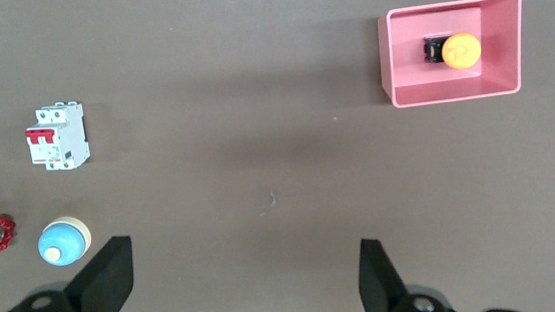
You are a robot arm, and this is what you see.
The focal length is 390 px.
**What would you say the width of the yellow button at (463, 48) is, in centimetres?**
roughly 3.9cm

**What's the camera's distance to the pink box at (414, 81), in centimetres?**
roughly 49.8cm

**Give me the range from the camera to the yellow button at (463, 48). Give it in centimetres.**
roughly 40.8cm

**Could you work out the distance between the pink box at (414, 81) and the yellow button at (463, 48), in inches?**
roughly 3.8in

